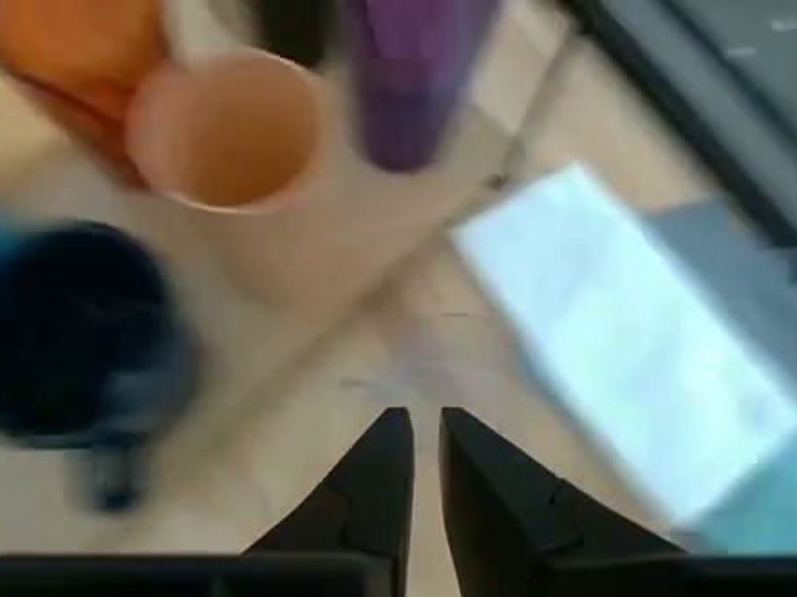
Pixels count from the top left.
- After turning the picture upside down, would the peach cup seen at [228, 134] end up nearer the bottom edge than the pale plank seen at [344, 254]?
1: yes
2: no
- 1
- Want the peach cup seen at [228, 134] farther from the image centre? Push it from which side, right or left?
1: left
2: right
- 2
